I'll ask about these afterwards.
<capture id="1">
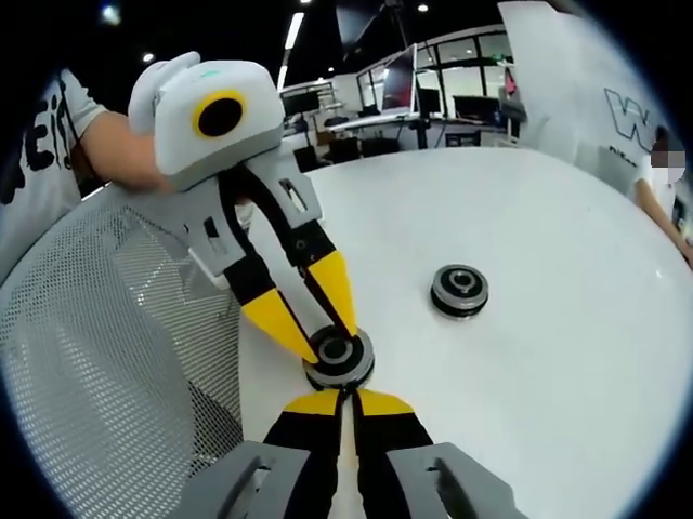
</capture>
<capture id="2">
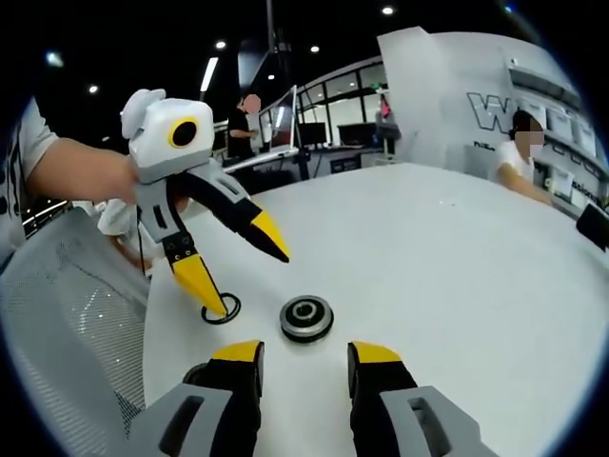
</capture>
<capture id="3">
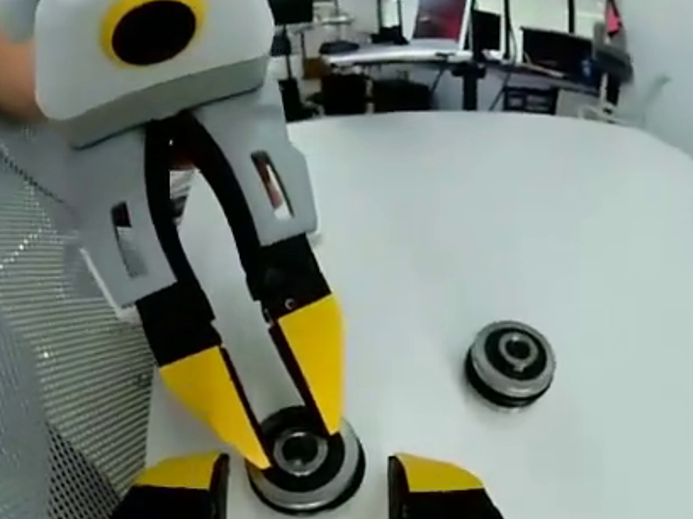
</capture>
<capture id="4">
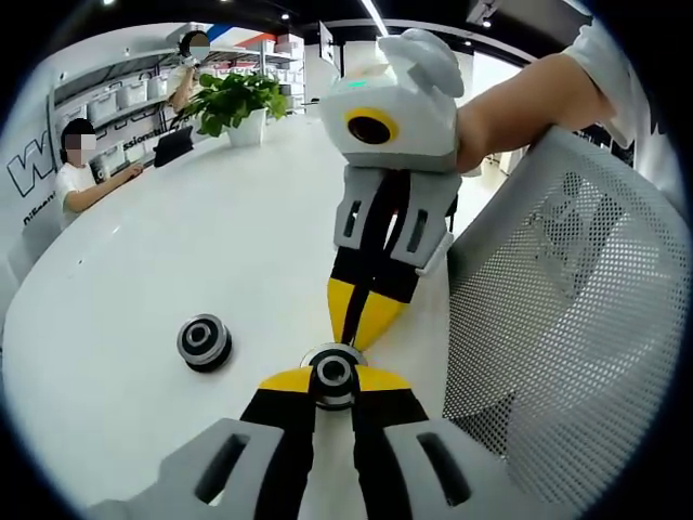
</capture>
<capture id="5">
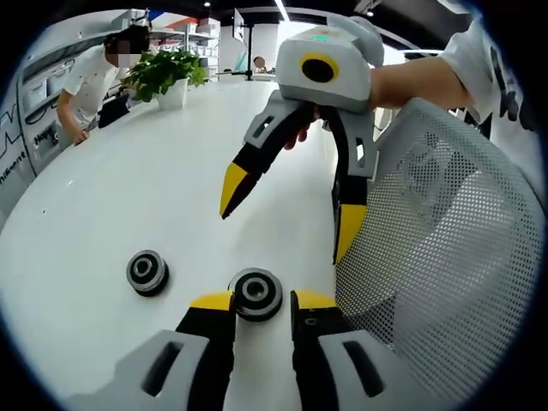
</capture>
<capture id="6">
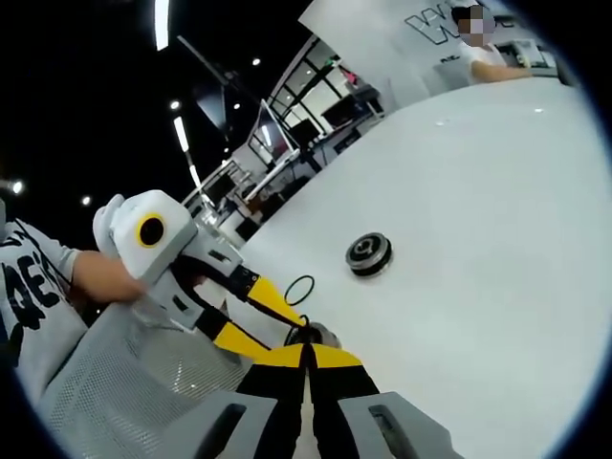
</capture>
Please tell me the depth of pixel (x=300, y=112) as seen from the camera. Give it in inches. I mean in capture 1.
95.2 inches
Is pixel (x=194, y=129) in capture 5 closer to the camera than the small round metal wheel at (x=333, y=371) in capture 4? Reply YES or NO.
NO
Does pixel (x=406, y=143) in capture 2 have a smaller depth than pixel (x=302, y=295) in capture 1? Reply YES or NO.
NO
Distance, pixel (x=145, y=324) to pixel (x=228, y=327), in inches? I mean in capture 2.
4.8 inches
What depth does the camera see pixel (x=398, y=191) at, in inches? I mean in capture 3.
12.2 inches
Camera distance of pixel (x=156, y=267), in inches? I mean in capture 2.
11.0 inches
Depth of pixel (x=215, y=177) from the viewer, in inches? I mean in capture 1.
4.0 inches
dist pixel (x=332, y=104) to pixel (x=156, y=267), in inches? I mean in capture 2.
152.5 inches
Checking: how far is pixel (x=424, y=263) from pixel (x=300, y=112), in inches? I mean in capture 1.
124.9 inches
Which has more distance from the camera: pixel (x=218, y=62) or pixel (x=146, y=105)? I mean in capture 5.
Pixel (x=218, y=62)
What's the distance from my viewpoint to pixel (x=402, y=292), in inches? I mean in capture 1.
6.7 inches
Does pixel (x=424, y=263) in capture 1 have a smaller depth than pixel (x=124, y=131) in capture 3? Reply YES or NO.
NO
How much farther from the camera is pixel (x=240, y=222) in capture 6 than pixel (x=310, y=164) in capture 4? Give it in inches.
113.1 inches
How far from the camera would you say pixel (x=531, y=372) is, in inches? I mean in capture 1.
3.9 inches
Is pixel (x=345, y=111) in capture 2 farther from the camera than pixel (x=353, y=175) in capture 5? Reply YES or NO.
YES
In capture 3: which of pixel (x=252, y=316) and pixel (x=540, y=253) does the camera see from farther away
Pixel (x=540, y=253)
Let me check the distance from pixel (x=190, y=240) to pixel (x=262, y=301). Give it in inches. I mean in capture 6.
3.4 inches
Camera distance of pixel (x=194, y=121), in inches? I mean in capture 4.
34.1 inches
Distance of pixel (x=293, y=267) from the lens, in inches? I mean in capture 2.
9.2 inches
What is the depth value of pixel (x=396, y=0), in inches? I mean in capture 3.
139.6 inches
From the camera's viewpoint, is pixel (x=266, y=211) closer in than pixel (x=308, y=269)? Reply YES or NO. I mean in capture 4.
NO
